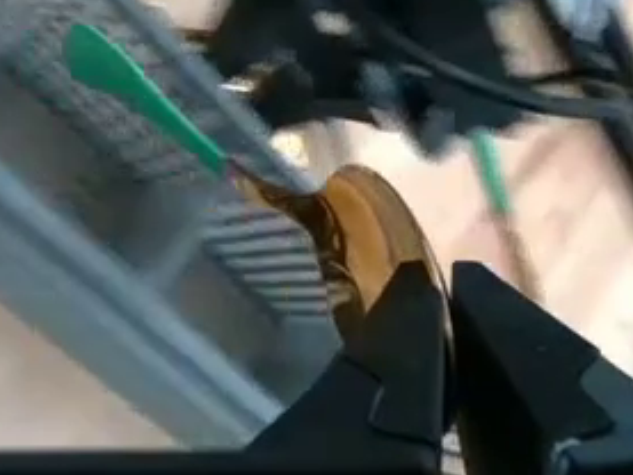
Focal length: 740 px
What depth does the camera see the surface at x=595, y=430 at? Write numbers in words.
six centimetres
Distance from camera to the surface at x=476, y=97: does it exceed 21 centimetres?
yes
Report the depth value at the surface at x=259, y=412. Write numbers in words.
twenty-five centimetres
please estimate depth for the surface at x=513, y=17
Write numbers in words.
fifty-five centimetres
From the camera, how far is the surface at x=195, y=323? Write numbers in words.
forty centimetres
